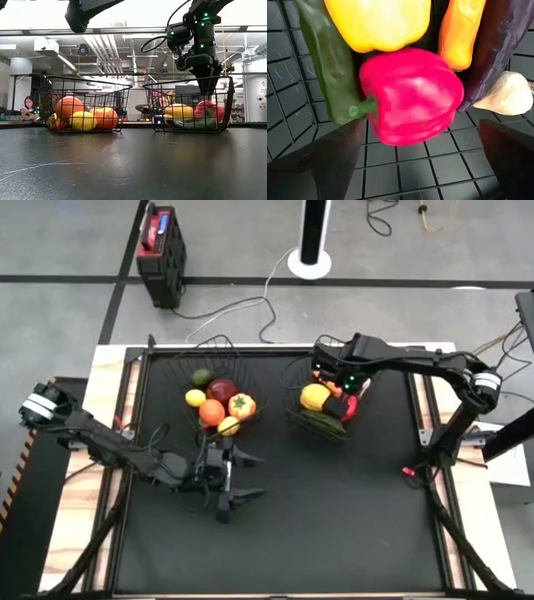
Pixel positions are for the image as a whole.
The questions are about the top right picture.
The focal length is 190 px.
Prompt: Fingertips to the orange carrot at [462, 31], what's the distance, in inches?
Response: 3.8

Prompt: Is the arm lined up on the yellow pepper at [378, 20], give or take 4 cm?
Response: No.

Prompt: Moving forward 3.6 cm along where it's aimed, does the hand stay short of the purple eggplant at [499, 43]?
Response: Yes.

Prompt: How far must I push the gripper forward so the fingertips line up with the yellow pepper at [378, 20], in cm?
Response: 3.6

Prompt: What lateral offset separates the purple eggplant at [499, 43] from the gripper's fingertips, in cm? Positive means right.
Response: 7.1

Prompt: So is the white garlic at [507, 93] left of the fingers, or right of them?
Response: right

